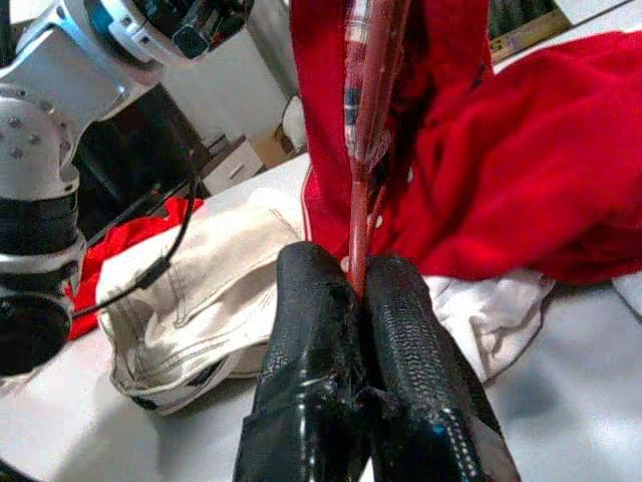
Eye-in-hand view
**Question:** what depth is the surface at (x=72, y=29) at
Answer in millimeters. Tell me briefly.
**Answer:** Seen from the camera, the surface at (x=72, y=29) lies at a depth of 222 mm.

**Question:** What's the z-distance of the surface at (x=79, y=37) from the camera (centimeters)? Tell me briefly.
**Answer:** The surface at (x=79, y=37) appears at a camera distance of 22.3 cm.

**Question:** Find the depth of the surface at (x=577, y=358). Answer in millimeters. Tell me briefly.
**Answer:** The distance from the camera to the surface at (x=577, y=358) is 201 mm.

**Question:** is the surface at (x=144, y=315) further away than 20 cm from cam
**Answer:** yep

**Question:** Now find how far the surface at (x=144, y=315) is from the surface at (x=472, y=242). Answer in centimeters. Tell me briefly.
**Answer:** distance from the surface at (x=472, y=242) to the surface at (x=144, y=315) is roughly 29.1 cm

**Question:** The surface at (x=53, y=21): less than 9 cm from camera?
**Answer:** nope

